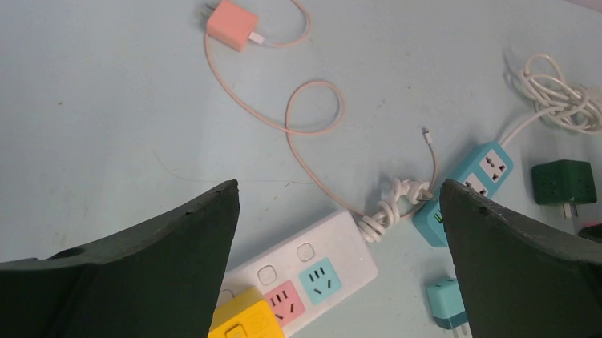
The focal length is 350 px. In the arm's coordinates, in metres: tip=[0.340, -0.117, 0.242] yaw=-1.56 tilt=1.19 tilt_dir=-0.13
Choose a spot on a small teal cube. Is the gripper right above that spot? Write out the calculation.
Small teal cube: pixel (446, 306)
Going straight down, the gripper lands at: (266, 226)
Gap right in the image ≈ 0.199 m
Gap up in the image ≈ -0.083 m
Image right, in the arm's axes = (cos(yaw), sin(yaw)) = (cos(-1.56), sin(-1.56)) = (0.011, -1.000)
Image up, in the arm's axes = (-sin(yaw), cos(yaw)) = (1.000, 0.011)
Move = gap right × image right + gap up × image up = 0.199 × (0.011, -1.000) + (-0.083) × (1.000, 0.011) = (-0.081, -0.200) m
Target = tip + move = (0.340, -0.117) + (-0.081, -0.200) = (0.259, -0.317) m
Length of the move = √((-0.081)² + (-0.200)²) = 0.216 m
Lined up (within 0.02 m)? 0.216 ≥ 0.02, so no
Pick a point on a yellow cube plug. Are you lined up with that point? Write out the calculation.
Yellow cube plug: pixel (244, 319)
Going straight down, the gripper lands at: (266, 226)
Gap right in the image ≈ -0.023 m
Gap up in the image ≈ -0.074 m
Image right, in the arm's axes = (cos(yaw), sin(yaw)) = (cos(-1.56), sin(-1.56)) = (0.011, -1.000)
Image up, in the arm's axes = (-sin(yaw), cos(yaw)) = (1.000, 0.011)
Move = gap right × image right + gap up × image up = -0.023 × (0.011, -1.000) + (-0.074) × (1.000, 0.011) = (-0.074, 0.022) m
Target = tip + move = (0.340, -0.117) + (-0.074, 0.022) = (0.266, -0.095) m
Length of the move = √((-0.074)² + 0.022²) = 0.077 m
Lined up (within 0.02 m)? 0.077 ≥ 0.02, so no
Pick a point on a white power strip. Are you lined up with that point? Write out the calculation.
White power strip: pixel (310, 271)
Going straight down, the gripper lands at: (266, 226)
Gap right in the image ≈ 0.042 m
Gap up in the image ≈ -0.044 m
Image right, in the arm's axes = (cos(yaw), sin(yaw)) = (cos(-1.56), sin(-1.56)) = (0.011, -1.000)
Image up, in the arm's axes = (-sin(yaw), cos(yaw)) = (1.000, 0.011)
Move = gap right × image right + gap up × image up = 0.042 × (0.011, -1.000) + (-0.044) × (1.000, 0.011) = (-0.044, -0.042) m
Target = tip + move = (0.340, -0.117) + (-0.044, -0.042) = (0.296, -0.159) m
Length of the move = √((-0.044)² + (-0.042)²) = 0.061 m
Lined up (within 0.02 m)? 0.061 ≥ 0.02, so no
